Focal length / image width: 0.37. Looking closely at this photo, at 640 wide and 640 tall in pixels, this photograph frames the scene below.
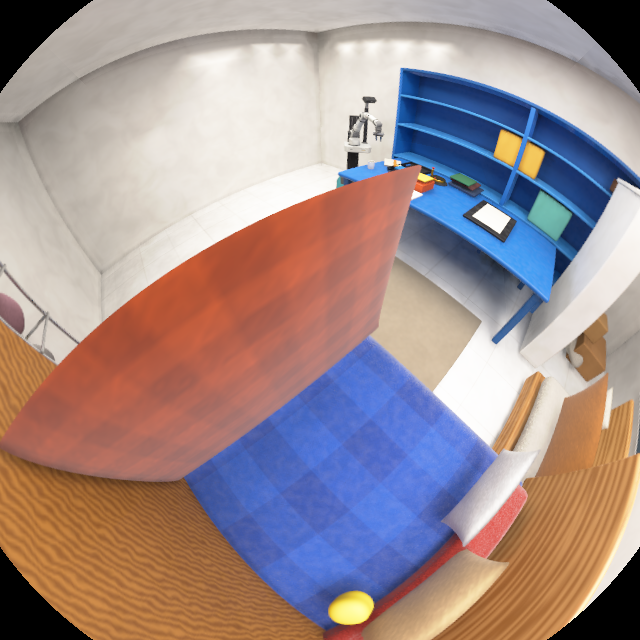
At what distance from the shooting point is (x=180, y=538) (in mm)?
467

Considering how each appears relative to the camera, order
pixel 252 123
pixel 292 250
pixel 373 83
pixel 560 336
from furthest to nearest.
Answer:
1. pixel 252 123
2. pixel 373 83
3. pixel 560 336
4. pixel 292 250

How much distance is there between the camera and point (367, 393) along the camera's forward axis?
1.086 metres

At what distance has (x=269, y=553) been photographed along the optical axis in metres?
0.653

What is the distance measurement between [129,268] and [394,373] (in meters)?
3.529

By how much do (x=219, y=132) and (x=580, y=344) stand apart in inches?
210.31

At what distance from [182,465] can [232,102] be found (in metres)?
4.145

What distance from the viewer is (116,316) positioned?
0.836 feet

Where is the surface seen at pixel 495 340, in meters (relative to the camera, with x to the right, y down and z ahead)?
(1.590, 0.186, 1.729)

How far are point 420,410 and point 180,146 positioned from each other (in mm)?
4007

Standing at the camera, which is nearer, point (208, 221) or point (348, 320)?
point (348, 320)

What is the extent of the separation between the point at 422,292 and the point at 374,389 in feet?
4.437

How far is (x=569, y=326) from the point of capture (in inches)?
43.90

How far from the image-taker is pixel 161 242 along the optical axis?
110.28 inches

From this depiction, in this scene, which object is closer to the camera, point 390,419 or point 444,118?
point 390,419

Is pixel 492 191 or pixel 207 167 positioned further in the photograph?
pixel 207 167

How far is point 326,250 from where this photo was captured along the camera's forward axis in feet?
1.557

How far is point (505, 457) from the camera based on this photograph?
0.650 m

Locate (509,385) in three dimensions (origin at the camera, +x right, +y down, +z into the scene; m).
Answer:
(1.635, 0.565, 1.527)

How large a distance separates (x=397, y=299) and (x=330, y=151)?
3562mm

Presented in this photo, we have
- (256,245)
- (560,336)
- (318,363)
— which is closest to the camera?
(256,245)

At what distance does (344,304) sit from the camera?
68.2 cm

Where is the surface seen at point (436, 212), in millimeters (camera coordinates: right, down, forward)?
(938, -865, 1610)
